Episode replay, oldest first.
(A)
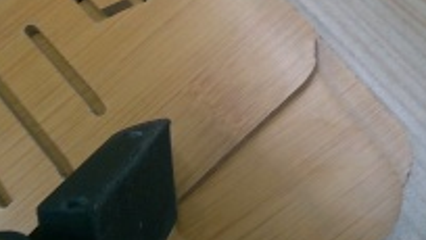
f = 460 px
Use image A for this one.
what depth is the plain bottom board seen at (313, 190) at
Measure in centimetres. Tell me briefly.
The range from the camera to the plain bottom board seen at (313, 190) is 10.4 centimeters.
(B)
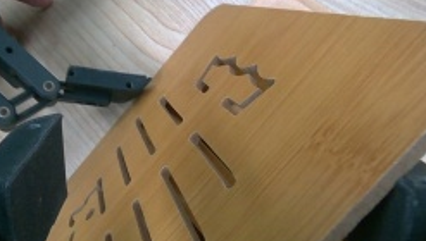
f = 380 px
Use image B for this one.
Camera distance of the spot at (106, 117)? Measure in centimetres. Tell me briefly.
Seen from the camera, the spot at (106, 117) lies at a depth of 19.9 centimeters.
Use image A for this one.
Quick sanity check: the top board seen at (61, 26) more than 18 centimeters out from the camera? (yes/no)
No
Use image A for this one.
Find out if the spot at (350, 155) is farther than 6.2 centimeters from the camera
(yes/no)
Yes
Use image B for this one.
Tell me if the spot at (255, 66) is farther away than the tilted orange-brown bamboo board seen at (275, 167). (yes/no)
Yes
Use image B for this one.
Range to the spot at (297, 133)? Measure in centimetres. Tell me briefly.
The distance from the camera to the spot at (297, 133) is 7.9 centimeters.
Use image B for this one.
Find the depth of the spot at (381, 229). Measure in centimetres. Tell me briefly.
The z-distance from the camera to the spot at (381, 229) is 7.5 centimeters.
